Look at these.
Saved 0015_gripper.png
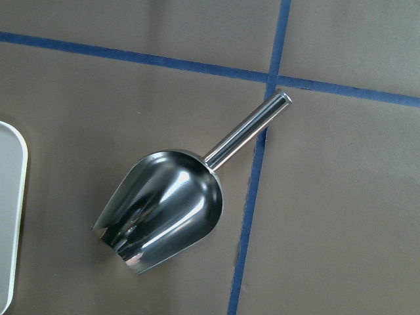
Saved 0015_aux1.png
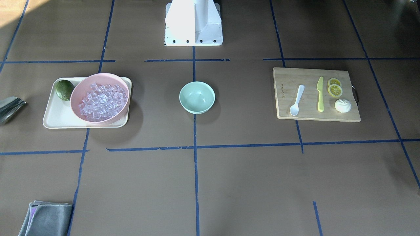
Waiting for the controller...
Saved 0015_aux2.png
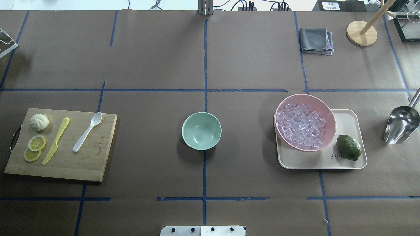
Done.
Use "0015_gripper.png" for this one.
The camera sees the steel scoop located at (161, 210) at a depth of 303 mm.
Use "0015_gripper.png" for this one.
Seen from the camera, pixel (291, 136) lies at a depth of 326 mm.
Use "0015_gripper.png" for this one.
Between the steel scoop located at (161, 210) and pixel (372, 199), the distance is 229 mm.
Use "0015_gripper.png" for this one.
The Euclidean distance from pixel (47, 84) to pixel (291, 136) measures 264 mm.
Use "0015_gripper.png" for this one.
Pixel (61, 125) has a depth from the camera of 324 mm.
